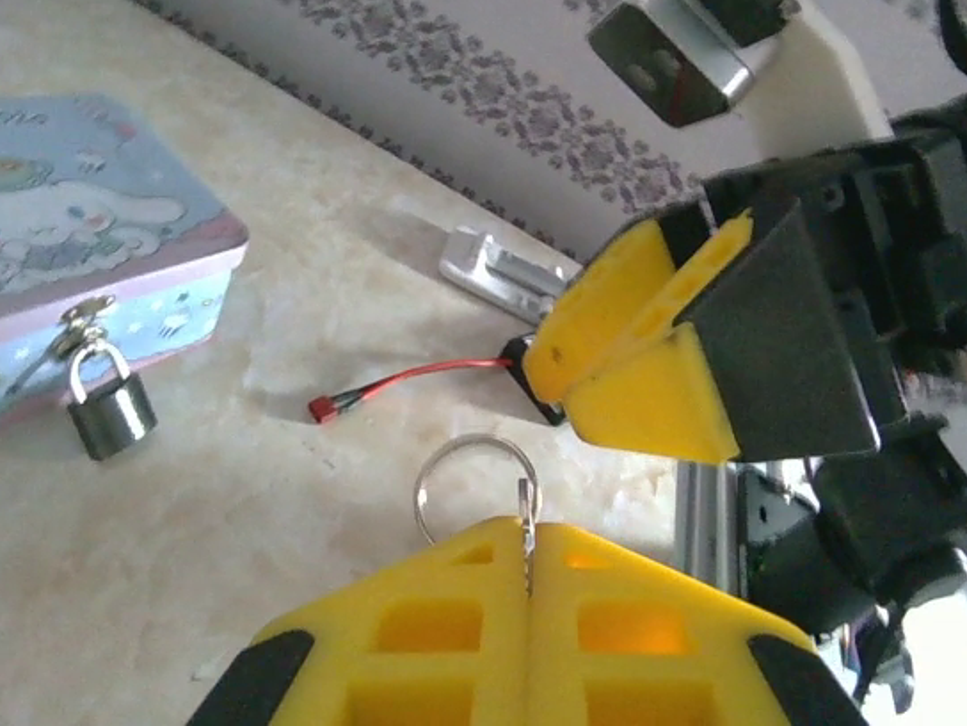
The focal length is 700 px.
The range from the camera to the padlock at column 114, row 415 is 31.0 cm.
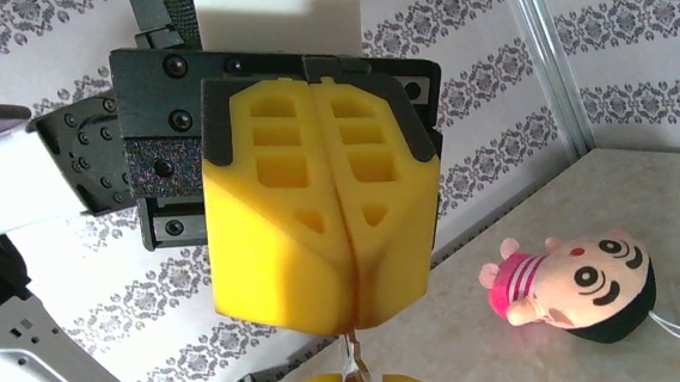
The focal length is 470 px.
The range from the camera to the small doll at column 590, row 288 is 44.0 cm.
